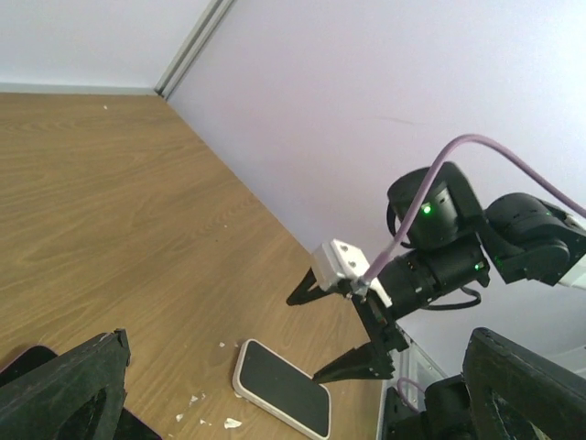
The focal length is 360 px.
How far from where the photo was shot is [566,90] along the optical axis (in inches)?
23.17

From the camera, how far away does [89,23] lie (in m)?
0.52

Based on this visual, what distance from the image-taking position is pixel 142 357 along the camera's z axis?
363 millimetres

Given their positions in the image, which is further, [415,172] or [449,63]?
[449,63]

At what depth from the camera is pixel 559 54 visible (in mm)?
576

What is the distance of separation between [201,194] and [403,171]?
0.39 meters

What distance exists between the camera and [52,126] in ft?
1.57

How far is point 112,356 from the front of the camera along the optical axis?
0.09 meters

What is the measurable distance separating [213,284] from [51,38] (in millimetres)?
406

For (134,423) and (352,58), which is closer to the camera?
(134,423)

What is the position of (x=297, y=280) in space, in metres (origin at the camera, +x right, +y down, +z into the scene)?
(0.010, 0.103, 0.660)

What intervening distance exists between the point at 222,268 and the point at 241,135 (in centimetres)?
35.6

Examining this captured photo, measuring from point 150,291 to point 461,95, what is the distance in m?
0.60

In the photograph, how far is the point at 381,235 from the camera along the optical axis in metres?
0.76

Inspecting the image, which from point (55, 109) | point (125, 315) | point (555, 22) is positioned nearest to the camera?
point (125, 315)

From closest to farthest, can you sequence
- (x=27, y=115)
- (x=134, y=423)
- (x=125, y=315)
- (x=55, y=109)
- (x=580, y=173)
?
1. (x=134, y=423)
2. (x=125, y=315)
3. (x=27, y=115)
4. (x=55, y=109)
5. (x=580, y=173)

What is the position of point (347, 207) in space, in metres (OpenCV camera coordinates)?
(0.118, -0.034, 0.763)

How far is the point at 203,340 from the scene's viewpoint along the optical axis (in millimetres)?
429

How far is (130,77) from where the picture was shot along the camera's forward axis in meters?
0.69

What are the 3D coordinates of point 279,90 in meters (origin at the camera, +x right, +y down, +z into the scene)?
(-0.024, -0.271, 0.729)

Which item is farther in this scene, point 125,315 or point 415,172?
point 125,315

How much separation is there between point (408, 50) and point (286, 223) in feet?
1.37

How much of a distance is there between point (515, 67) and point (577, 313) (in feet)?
1.58
